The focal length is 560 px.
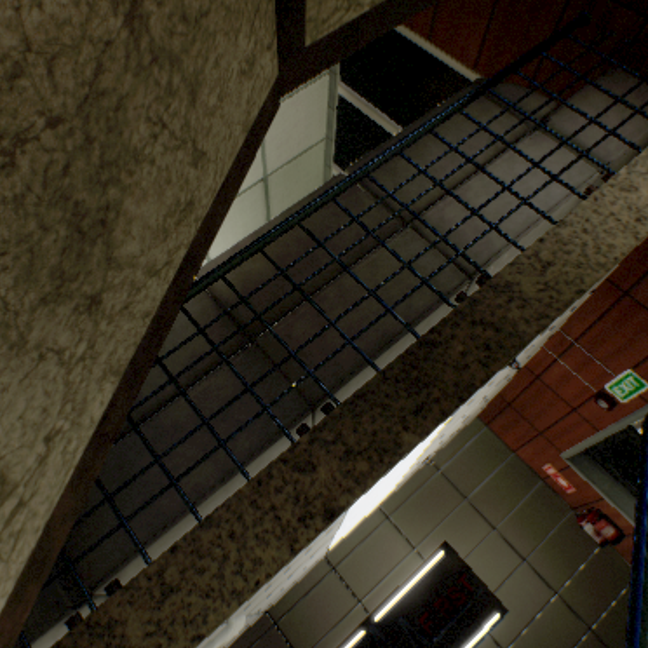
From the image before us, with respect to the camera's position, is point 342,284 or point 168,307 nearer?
point 168,307

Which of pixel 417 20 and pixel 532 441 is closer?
pixel 417 20

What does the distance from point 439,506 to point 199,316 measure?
6221 mm

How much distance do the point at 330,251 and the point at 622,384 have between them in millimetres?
4100

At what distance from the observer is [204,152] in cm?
222

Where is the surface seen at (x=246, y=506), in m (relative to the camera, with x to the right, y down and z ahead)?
(-0.29, 0.66, 2.04)

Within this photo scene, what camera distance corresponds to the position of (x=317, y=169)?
290 inches

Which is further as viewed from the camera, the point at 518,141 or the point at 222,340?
the point at 518,141

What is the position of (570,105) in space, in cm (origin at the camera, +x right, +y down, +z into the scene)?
(142, -128, 334)

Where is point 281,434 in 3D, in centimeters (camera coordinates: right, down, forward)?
(-20, 49, 251)

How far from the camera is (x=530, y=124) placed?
341 cm

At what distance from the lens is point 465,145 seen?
10.9 ft

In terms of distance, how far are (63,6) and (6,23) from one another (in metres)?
0.19

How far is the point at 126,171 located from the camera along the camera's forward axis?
5.48 ft

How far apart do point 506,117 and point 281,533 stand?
2748 mm

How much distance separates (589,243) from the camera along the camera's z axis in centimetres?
259

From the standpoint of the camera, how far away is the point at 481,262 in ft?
9.67

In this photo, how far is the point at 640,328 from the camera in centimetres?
506

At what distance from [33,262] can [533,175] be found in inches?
108

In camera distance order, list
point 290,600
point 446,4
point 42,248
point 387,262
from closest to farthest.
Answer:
point 42,248
point 387,262
point 446,4
point 290,600

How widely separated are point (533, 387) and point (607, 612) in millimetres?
3112

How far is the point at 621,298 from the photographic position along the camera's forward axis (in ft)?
16.4

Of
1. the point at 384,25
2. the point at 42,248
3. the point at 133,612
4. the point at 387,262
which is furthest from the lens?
the point at 384,25
